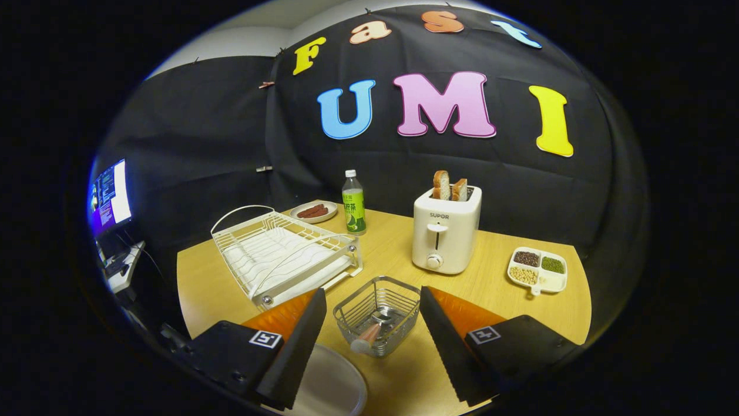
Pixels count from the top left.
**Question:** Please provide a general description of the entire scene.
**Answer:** A two-fingered gripper is positioned over a light wooden table that holds various kitchen items, among them a rack, a wire basket and a kitchen appliance. Dark fabric hangs behind the table and is decorated with large, colourful letters. A lit screen is visible at the left side of the view.

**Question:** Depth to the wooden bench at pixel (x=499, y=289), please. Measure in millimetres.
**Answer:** 274mm.

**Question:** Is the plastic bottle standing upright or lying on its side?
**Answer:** The bottle is standing upright.

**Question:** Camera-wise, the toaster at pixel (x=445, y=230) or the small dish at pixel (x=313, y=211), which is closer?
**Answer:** The toaster.

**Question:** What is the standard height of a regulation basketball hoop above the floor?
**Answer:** The rim of a regulation basketball hoop stands 10 feet, or approximately 3.05 metres, above the floor.

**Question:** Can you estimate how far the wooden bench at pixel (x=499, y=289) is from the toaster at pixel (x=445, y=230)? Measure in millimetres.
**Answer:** 181mm.

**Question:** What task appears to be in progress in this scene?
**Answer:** A gripper appears to be handling food and kitchen items on a table as part of a meal preparation task.

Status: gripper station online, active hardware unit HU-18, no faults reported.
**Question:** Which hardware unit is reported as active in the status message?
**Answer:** HU-18

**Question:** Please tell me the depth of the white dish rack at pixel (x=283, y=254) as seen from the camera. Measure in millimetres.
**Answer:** 460mm.

